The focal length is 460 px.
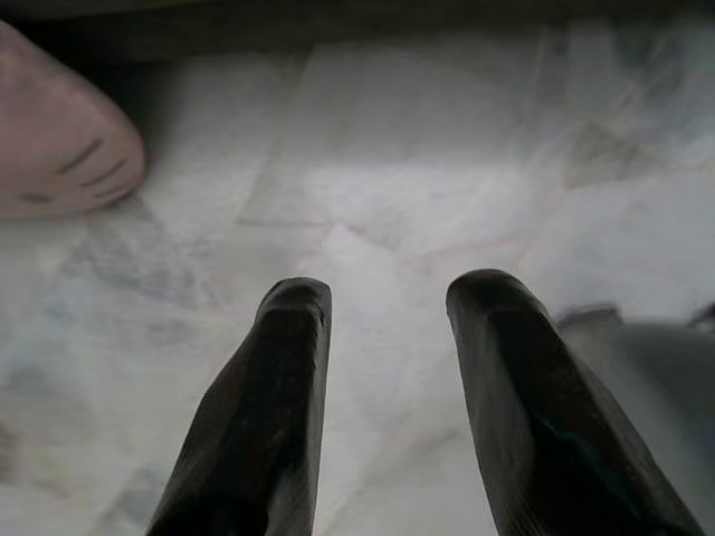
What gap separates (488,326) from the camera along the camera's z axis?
75 millimetres

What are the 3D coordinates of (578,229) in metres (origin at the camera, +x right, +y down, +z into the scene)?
(0.289, -0.053, 0.608)

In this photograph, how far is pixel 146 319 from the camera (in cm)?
71.7

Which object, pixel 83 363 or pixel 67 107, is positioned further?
pixel 83 363

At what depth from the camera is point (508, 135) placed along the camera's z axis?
0.630 m

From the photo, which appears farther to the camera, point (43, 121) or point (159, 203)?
point (159, 203)

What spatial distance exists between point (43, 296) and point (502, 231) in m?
0.773

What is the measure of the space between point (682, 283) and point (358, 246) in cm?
42.8

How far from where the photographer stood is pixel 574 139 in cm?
61.5

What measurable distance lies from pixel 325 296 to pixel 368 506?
0.631 meters

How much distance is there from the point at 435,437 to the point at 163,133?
0.643 metres

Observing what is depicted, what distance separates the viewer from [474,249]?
2.061ft

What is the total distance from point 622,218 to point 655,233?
0.045 m

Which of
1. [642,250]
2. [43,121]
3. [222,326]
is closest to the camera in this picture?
[43,121]

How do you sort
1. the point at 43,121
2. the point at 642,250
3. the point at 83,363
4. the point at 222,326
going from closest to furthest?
1. the point at 43,121
2. the point at 642,250
3. the point at 222,326
4. the point at 83,363

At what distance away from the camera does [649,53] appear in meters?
0.608

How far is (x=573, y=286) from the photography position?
0.605m

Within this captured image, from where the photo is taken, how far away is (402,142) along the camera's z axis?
25.86 inches

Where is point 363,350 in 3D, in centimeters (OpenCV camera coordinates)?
(0.1, 11.5, 64.3)

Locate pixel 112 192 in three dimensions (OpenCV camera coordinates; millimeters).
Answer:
(-380, -115, 684)

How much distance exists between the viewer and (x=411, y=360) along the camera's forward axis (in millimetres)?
633

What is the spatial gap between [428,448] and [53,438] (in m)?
0.667

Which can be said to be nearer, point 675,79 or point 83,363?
point 675,79
